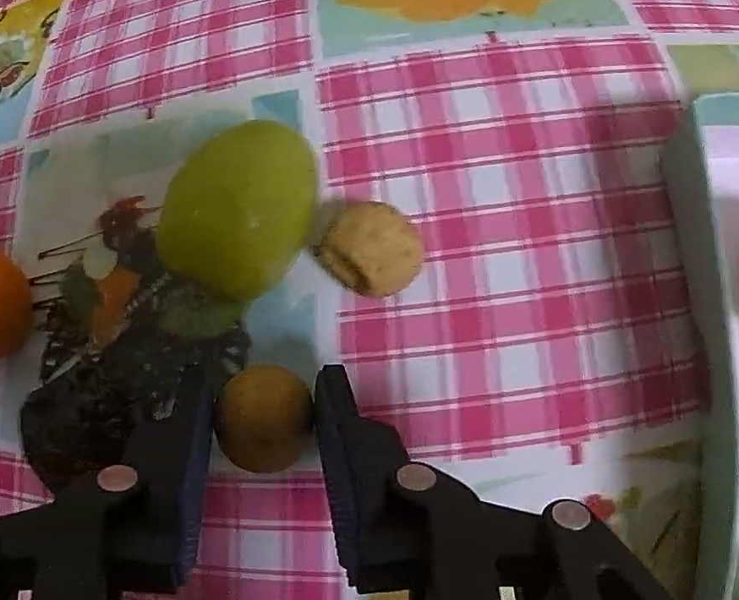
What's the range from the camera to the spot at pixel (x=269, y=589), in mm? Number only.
120
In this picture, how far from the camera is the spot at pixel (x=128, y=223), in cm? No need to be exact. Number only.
16
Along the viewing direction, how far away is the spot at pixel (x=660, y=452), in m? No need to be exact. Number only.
0.12
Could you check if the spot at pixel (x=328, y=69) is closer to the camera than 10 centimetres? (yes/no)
no
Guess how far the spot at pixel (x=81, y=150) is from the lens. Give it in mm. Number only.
163
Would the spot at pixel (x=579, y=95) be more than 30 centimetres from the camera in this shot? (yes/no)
no
